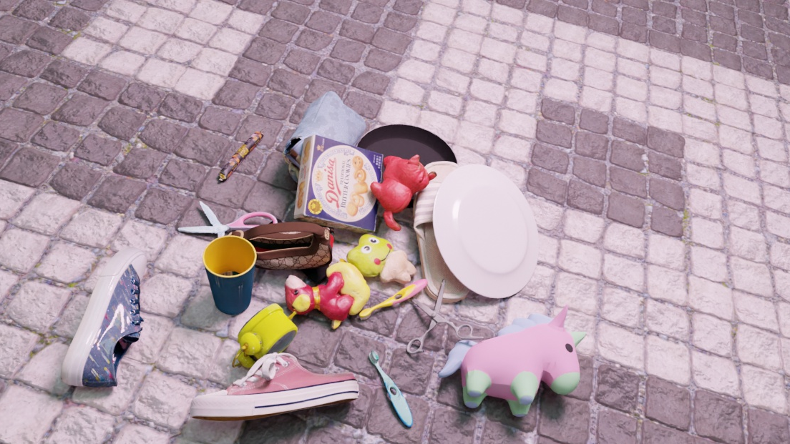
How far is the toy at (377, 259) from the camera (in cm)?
113.0
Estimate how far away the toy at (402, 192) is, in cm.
114.2
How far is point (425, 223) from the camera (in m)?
1.134
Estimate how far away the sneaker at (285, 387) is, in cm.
93.8
